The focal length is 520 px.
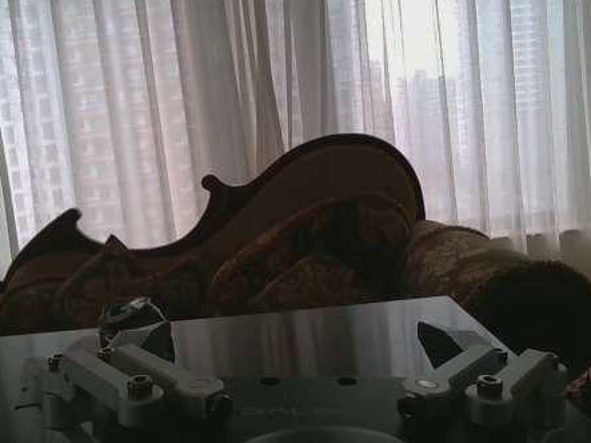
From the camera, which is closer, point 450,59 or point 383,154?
point 383,154

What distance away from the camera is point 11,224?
100.09 inches

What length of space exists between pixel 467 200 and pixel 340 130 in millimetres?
725

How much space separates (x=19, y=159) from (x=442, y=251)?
81.73 inches

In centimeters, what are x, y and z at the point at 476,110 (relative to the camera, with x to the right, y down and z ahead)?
(88.9, -54.8, 258.5)

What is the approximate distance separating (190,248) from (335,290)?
26.39 inches

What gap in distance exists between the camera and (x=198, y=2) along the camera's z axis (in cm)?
246.0

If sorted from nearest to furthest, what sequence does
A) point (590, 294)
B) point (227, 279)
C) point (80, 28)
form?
point (590, 294), point (227, 279), point (80, 28)

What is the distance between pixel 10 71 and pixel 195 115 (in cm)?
92.9

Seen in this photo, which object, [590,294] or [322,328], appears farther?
[590,294]

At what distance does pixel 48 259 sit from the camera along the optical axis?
6.346 feet

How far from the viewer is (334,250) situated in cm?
172.6

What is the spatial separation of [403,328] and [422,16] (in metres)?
2.242

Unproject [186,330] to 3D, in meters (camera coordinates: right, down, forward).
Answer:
(-0.155, 0.154, 0.735)

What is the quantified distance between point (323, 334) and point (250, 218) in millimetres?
1323

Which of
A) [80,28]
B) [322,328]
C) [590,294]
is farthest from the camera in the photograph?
[80,28]

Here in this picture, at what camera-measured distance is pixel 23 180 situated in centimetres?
252.2

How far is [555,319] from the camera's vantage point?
3.964ft

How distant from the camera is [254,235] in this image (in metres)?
1.938

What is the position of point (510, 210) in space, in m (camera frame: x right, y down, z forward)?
(1.075, -0.058, 2.656)

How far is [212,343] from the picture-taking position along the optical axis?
678mm

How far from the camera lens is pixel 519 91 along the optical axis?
8.493 feet
